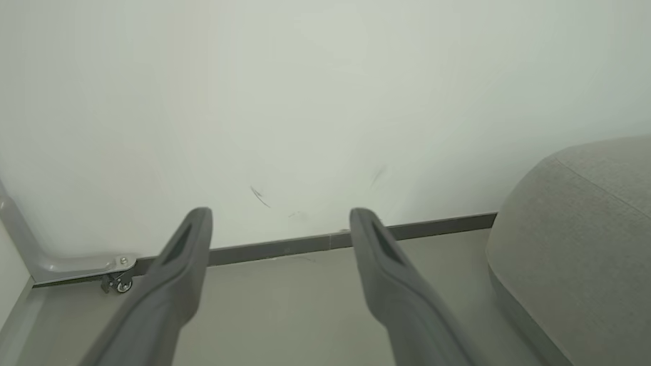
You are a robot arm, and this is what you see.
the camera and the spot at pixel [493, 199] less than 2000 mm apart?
yes
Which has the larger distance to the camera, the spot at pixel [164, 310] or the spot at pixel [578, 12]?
It would be the spot at pixel [578, 12].
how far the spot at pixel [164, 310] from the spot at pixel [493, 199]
952 mm
